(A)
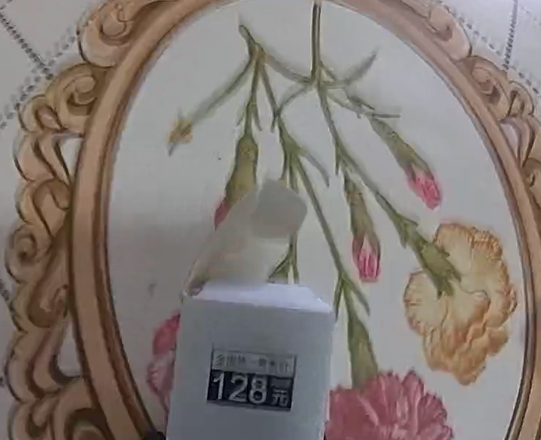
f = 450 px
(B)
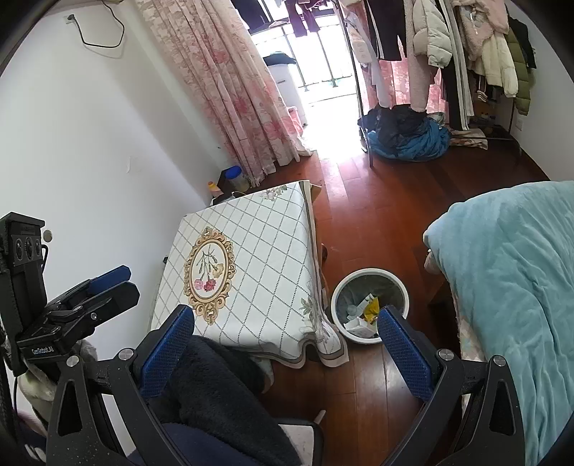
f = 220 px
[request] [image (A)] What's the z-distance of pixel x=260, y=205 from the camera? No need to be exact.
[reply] about 14 centimetres
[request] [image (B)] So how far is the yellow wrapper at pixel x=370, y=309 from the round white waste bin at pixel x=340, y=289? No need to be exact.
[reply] about 15 centimetres
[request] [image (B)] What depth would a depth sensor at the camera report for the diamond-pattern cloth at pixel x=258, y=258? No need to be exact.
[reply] about 66 centimetres
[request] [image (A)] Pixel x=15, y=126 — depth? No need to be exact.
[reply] about 16 centimetres
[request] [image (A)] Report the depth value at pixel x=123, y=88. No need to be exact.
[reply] about 16 centimetres
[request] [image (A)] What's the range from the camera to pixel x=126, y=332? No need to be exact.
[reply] about 13 centimetres
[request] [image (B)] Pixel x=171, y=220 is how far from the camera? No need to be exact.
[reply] about 114 centimetres
